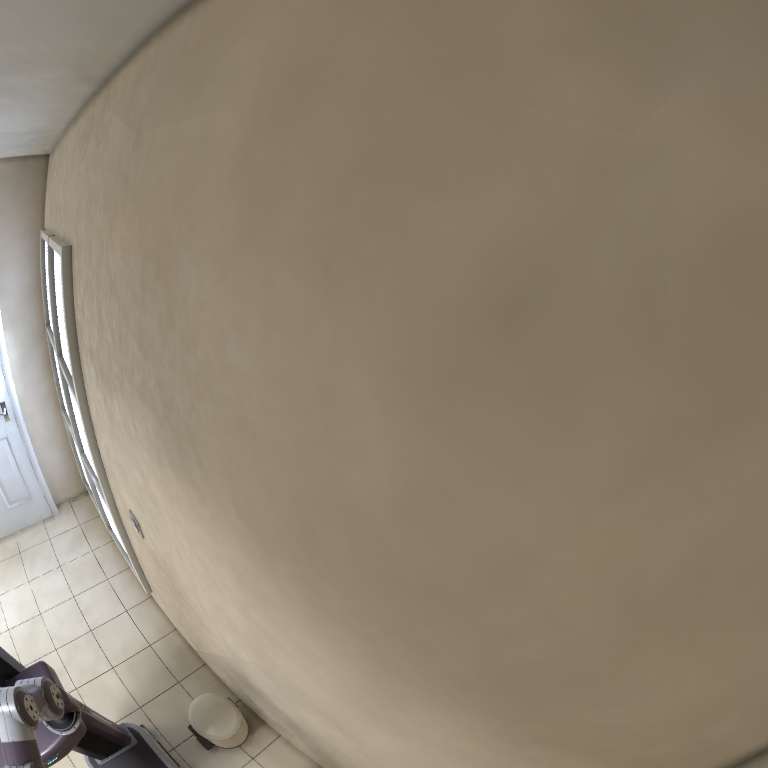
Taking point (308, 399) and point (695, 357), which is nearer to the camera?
point (695, 357)

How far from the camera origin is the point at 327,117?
0.225 m

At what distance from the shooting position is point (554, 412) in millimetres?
196

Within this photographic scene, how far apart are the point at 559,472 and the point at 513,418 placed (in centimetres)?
4.5

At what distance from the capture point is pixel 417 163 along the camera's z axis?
0.201 m

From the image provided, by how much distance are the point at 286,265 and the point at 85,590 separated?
2.743 metres

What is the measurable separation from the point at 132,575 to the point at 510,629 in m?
2.667

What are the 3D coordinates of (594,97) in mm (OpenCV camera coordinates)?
(113, -153, 131)

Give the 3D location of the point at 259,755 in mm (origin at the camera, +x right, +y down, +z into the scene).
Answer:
(-635, 1894, 1105)

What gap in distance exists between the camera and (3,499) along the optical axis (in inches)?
60.98

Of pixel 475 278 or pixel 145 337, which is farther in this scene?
pixel 145 337

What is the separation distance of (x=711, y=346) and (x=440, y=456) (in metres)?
0.186

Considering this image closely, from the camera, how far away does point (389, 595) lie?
32.6 cm

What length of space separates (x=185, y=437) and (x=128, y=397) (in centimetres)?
29.8

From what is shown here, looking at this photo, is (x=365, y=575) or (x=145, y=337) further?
(x=145, y=337)

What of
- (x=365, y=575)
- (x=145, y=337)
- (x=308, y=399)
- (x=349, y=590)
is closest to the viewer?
(x=308, y=399)

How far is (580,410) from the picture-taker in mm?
187

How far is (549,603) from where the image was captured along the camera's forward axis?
0.226 meters

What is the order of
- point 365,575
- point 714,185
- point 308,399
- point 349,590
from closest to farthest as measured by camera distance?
1. point 714,185
2. point 308,399
3. point 365,575
4. point 349,590

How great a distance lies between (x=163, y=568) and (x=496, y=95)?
147.6 centimetres

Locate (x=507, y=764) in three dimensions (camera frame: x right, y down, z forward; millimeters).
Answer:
(187, 575, 317)

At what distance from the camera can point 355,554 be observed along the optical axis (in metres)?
0.336

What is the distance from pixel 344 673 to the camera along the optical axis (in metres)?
0.456
